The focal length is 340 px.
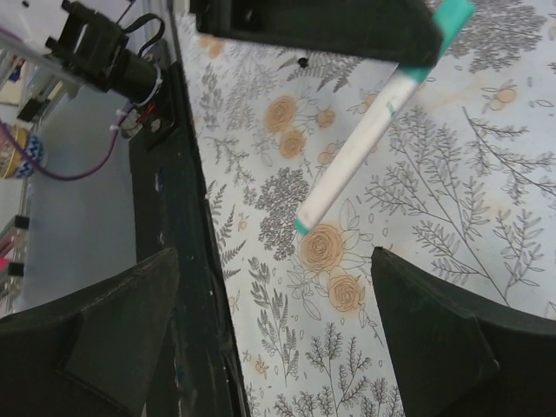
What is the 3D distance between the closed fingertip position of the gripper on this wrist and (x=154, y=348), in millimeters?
59

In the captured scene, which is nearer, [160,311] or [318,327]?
[160,311]

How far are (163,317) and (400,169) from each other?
19.4 cm

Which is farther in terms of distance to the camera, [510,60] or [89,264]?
[89,264]

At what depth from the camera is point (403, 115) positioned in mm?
260

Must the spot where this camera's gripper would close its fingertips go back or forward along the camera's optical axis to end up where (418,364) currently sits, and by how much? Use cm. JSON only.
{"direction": "back", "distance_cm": 5.0}

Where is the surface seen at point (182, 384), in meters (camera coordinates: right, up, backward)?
(-0.094, -0.167, -0.329)

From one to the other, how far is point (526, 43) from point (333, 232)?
180mm

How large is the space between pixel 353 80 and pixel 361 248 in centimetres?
14.9

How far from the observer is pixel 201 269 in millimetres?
356

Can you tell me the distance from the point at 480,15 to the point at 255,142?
0.699 feet

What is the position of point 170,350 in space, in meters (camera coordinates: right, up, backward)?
(-0.111, -0.143, -0.351)

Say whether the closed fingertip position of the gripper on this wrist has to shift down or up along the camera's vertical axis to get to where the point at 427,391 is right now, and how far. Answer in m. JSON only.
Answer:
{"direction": "down", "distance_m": 0.030}

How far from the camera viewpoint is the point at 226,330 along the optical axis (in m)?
0.317

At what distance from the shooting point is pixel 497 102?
222 mm

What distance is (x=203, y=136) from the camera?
1.347ft

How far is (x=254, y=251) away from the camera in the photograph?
31.7 cm

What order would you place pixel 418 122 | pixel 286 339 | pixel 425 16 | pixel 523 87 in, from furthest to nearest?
pixel 286 339 > pixel 418 122 > pixel 523 87 > pixel 425 16

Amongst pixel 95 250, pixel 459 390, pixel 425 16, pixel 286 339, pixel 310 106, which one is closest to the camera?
pixel 459 390

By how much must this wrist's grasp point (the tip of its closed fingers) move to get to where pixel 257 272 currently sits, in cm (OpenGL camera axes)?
(-1.7, -3.5, -15.8)

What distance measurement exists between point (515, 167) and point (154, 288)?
0.215 metres

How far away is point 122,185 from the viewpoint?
50.4cm

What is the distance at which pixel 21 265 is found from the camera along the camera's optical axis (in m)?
0.677

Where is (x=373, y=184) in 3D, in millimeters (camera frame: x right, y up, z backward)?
(72, 21, -261)

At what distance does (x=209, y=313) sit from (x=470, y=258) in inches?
9.28

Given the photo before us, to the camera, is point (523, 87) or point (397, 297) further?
point (523, 87)

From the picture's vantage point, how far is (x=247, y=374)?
28.6 centimetres
